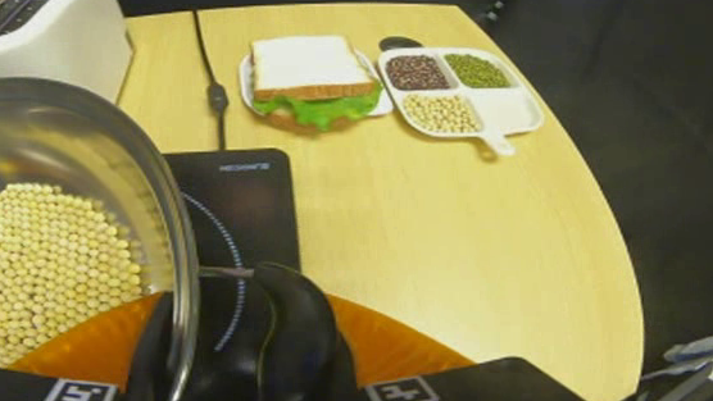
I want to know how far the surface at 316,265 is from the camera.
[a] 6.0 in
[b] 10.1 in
b
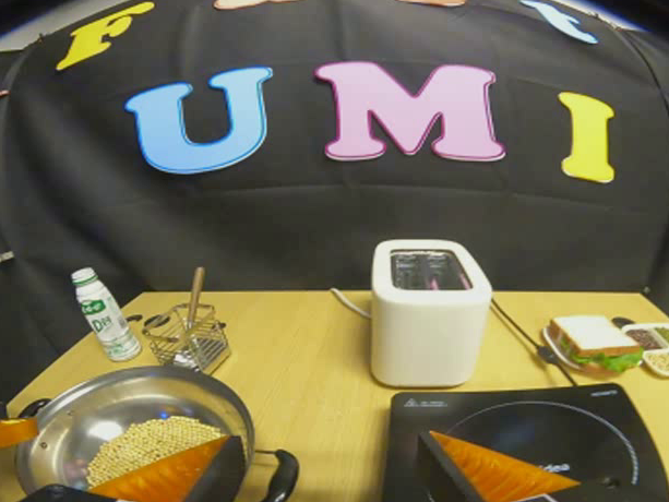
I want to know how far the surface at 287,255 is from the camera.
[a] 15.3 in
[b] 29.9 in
b
